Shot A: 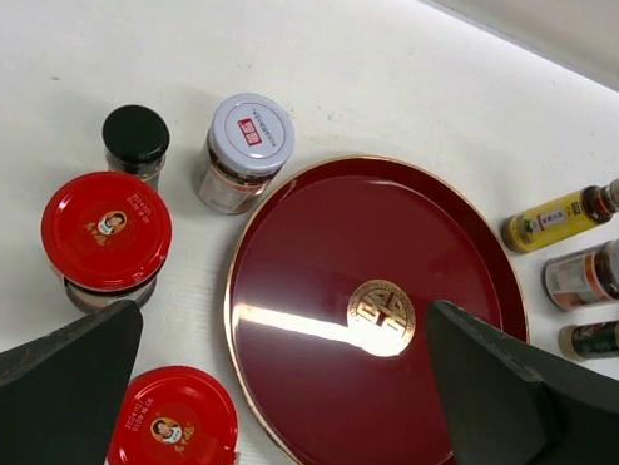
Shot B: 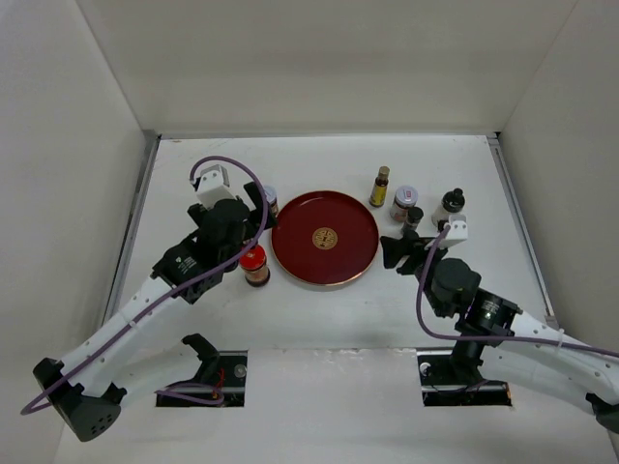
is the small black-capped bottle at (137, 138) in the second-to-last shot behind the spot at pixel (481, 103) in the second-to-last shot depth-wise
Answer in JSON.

{"answer": false}

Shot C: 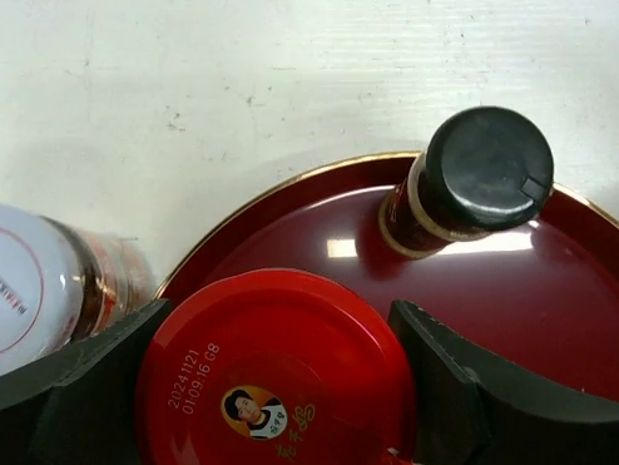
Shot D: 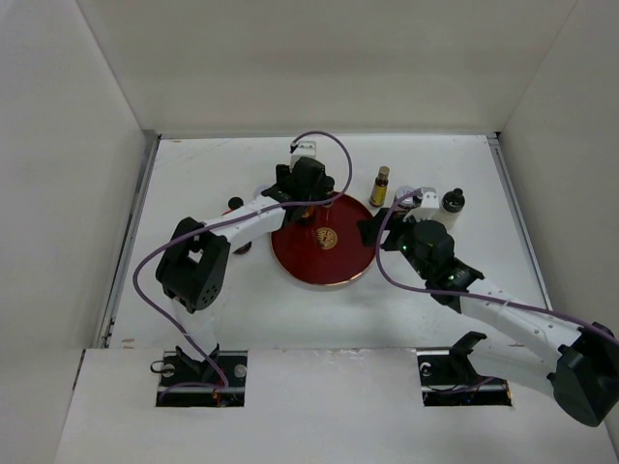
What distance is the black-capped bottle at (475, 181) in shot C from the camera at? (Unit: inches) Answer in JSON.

{"answer_in": 6.1}

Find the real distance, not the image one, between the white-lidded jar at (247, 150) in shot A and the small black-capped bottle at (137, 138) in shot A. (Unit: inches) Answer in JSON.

{"answer_in": 3.0}

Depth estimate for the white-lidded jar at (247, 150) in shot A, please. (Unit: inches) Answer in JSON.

{"answer_in": 13.6}

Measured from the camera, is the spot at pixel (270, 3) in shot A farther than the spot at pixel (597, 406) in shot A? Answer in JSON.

{"answer": true}

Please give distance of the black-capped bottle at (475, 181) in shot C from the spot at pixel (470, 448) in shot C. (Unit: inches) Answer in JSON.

{"answer_in": 3.6}

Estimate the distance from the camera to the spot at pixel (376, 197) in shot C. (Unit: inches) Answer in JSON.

{"answer_in": 10.2}

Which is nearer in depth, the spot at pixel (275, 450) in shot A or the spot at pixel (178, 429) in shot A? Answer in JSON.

{"answer": "spot at pixel (178, 429) in shot A"}

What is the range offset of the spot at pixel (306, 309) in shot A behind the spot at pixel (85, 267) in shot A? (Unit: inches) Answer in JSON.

{"answer_in": 7.0}

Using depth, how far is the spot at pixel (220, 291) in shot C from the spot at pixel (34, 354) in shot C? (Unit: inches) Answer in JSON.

{"answer_in": 3.5}

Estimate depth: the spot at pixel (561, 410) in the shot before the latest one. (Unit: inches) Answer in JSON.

{"answer_in": 2.6}

